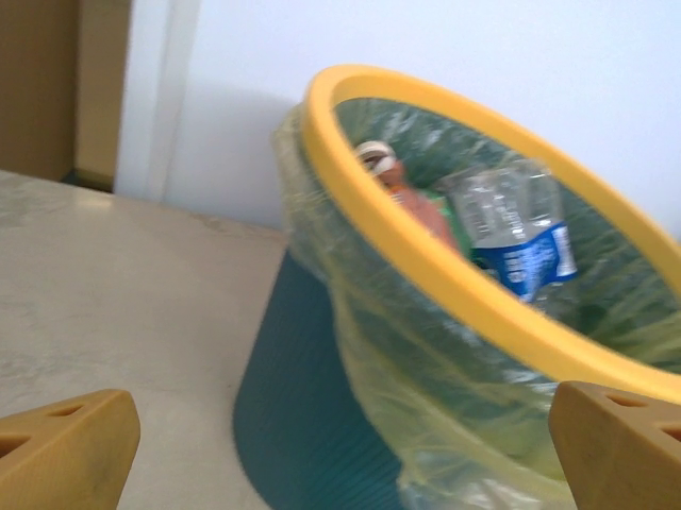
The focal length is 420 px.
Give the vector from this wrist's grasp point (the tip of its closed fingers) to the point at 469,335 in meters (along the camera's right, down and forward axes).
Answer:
(0.045, -0.006, 0.048)

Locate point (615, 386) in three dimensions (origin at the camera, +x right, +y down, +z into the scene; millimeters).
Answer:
(91, 44, 134)

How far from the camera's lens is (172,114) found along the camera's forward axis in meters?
0.51

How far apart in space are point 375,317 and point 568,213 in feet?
0.83

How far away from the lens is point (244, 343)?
45.1cm

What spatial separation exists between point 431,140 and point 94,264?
373 mm

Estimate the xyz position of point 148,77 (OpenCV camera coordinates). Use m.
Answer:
(-0.216, -0.202, 0.473)

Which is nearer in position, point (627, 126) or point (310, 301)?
point (310, 301)

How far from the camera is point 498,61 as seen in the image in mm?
514

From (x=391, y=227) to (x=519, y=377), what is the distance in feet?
0.22

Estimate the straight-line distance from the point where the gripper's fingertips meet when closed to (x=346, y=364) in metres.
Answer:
0.10

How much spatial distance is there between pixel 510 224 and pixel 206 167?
0.43 metres

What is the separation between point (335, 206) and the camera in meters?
0.16

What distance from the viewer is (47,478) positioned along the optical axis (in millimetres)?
69

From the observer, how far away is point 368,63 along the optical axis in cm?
49.9

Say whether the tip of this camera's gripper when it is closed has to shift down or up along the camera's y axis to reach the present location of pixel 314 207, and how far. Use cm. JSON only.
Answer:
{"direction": "up", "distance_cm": 5.3}

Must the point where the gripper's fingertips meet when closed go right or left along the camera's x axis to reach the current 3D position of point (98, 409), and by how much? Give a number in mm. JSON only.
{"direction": "left", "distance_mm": 49}

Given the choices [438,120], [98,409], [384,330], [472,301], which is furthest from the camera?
[438,120]

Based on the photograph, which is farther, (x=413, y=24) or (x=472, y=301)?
(x=413, y=24)

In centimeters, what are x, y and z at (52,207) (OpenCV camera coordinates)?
(-33.2, -5.2, 48.1)

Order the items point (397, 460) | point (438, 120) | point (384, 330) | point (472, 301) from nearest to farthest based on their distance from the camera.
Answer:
1. point (472, 301)
2. point (384, 330)
3. point (397, 460)
4. point (438, 120)

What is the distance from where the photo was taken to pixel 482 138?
351mm

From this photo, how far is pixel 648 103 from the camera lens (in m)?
0.58

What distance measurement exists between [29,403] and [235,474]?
176 mm

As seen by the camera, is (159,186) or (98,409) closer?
(98,409)

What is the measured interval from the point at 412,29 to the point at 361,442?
0.45 metres

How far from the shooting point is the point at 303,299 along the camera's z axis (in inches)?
9.64
